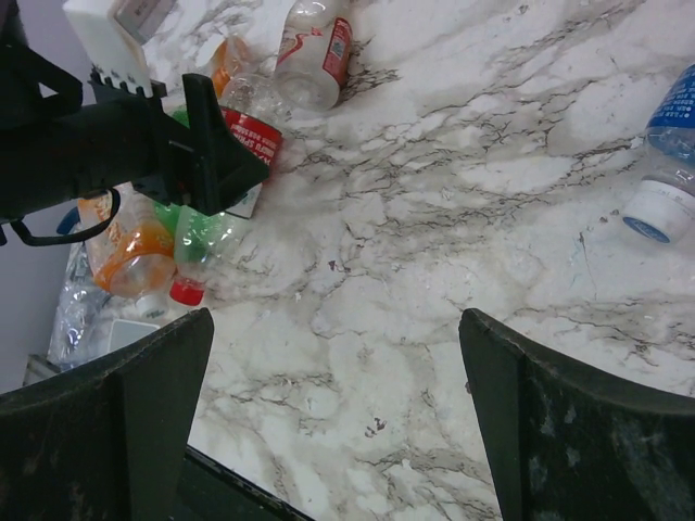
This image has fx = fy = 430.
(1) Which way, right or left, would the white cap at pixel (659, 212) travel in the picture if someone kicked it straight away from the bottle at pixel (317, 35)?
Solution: Right
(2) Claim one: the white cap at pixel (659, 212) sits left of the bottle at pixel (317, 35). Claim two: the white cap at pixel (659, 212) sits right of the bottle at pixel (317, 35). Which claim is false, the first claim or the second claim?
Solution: The first claim
